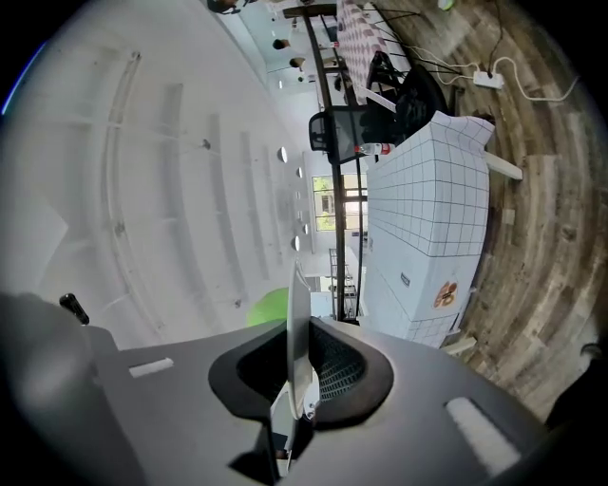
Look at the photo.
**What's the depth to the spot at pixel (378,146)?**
0.654 m

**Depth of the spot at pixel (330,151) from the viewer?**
0.995 m

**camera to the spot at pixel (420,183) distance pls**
0.421 m

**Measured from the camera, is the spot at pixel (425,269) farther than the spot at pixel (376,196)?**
No

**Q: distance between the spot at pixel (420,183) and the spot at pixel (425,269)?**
0.316 m

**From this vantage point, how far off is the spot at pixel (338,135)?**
0.948 m

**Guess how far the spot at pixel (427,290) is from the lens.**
0.435 m

